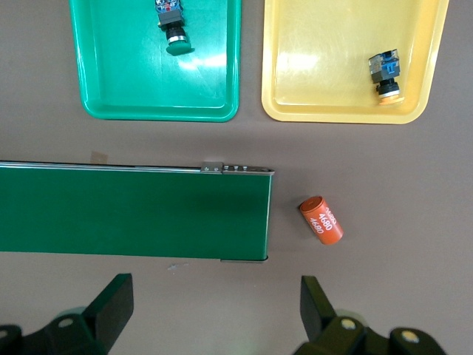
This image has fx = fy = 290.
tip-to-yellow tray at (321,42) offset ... right by 145mm / up by 241mm / forward by 316mm
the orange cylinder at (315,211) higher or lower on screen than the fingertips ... higher
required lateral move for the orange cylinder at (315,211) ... right
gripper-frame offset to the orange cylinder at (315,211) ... right by 148mm / down by 34mm / forward by 327mm
